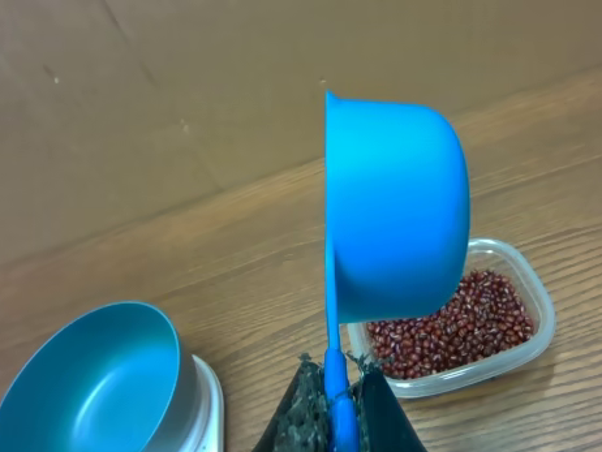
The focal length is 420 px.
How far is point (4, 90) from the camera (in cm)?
48.1
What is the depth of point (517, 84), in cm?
61.0
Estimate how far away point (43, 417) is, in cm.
37.8
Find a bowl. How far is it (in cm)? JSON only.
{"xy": [99, 408], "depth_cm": 40.3}
